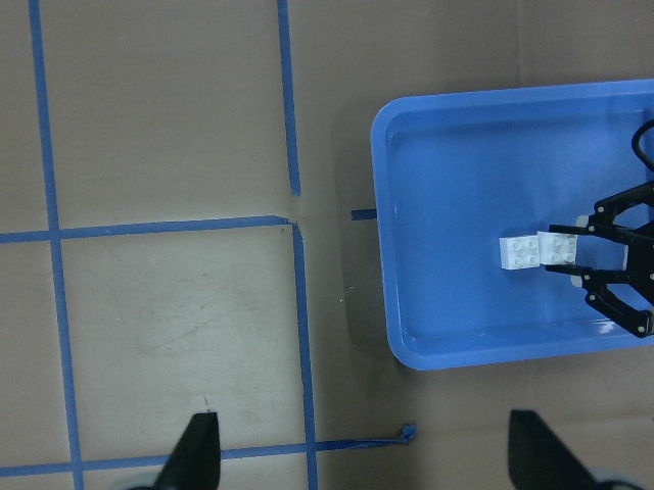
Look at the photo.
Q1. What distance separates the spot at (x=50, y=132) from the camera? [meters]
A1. Roughly 0.470 meters.

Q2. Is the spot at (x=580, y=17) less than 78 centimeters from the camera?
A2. Yes.

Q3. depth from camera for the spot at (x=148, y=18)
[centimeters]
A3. It's roughly 46.8 centimeters from the lens.

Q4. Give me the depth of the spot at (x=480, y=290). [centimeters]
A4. 49.8 centimeters.

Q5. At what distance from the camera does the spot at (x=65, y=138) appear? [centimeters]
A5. About 47.1 centimeters from the camera.

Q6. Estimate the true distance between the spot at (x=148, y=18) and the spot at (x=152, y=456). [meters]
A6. Approximately 0.446 meters.

